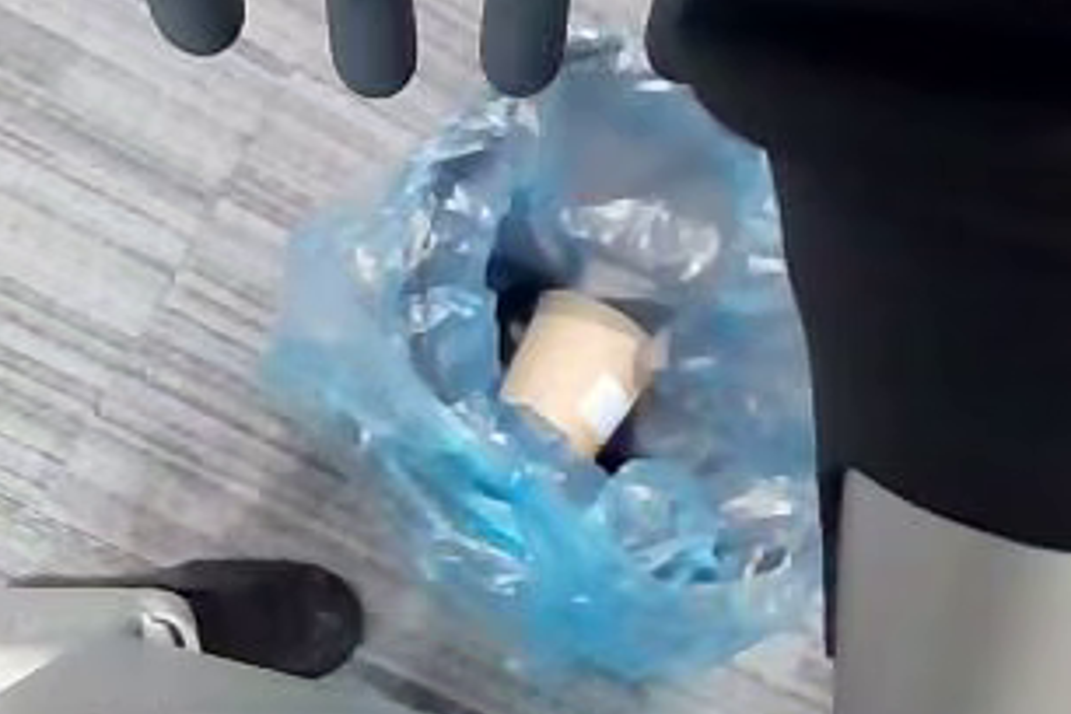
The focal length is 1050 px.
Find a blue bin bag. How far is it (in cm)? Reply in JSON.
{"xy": [649, 568], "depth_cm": 36.0}
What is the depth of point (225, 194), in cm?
60.9
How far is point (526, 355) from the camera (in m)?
0.595
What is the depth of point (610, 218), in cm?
46.5
